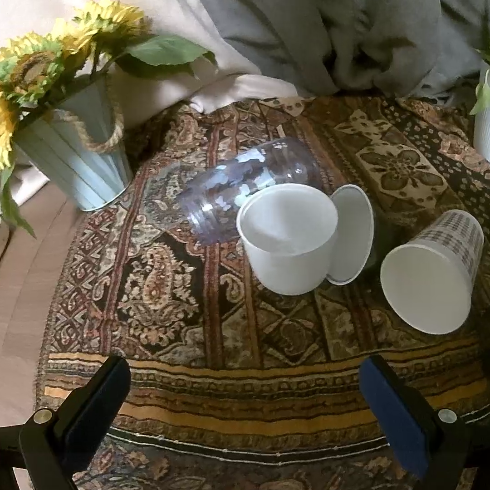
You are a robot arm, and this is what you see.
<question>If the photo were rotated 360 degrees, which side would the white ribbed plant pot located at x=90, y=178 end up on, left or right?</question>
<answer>Left.</answer>
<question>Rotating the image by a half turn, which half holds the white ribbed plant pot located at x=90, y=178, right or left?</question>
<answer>Right.</answer>
